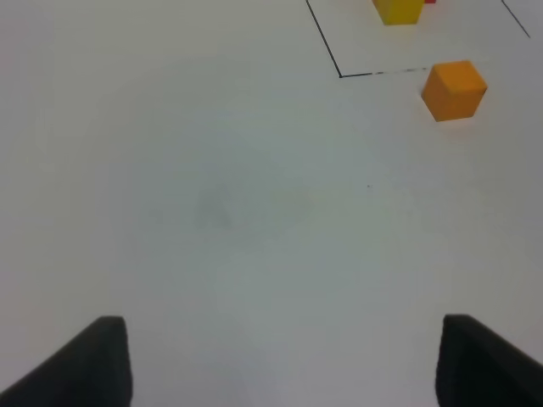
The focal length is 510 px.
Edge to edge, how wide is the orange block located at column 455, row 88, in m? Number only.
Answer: 0.062
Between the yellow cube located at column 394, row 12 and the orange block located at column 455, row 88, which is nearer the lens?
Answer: orange block
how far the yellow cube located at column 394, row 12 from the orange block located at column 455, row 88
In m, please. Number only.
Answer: 0.155
